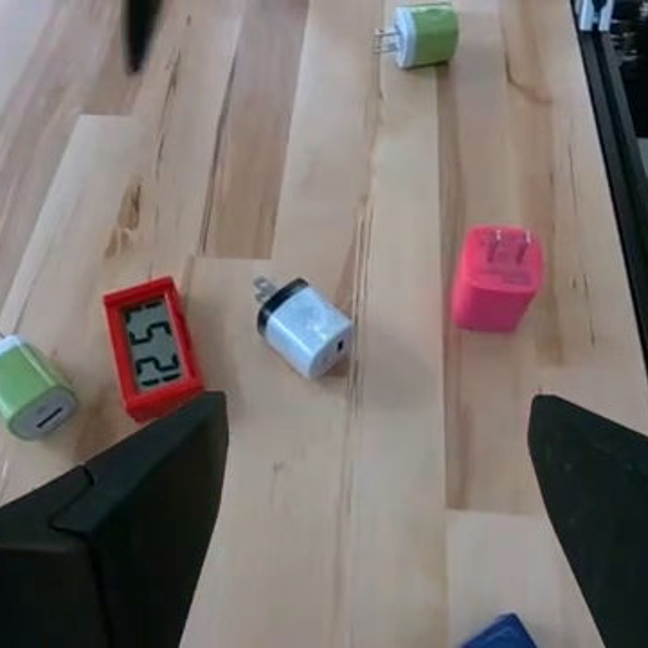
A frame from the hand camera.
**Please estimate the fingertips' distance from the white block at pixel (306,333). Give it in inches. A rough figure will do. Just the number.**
6

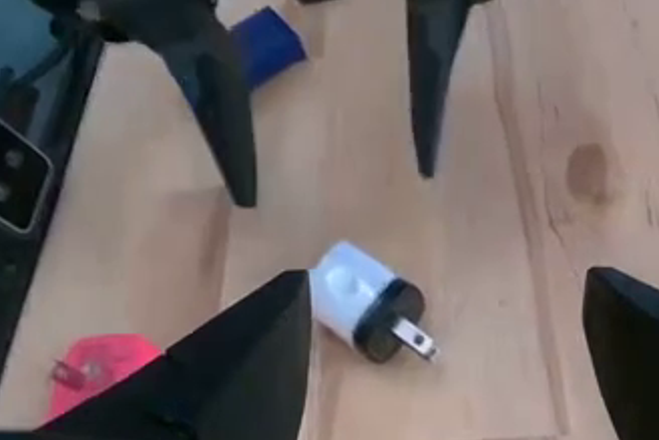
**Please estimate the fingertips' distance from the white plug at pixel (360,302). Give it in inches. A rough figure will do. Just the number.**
5

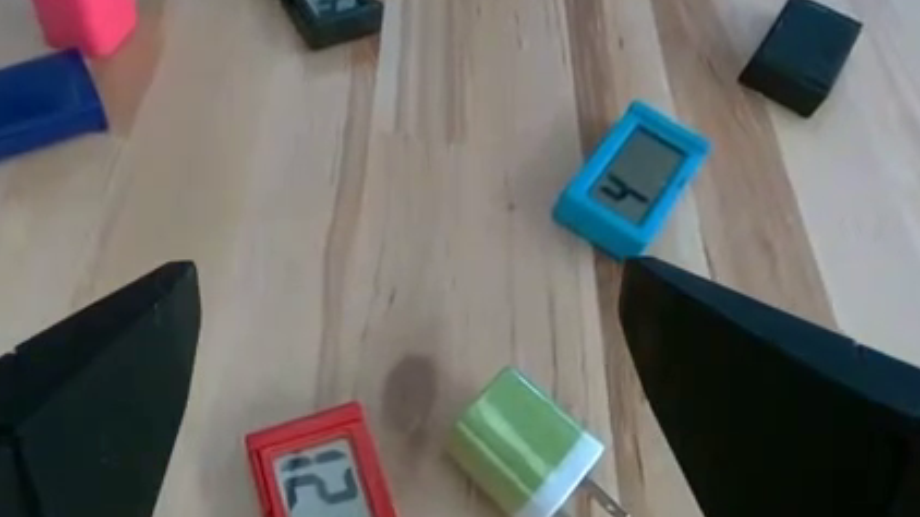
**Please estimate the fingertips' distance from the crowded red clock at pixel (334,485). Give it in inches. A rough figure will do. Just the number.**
5

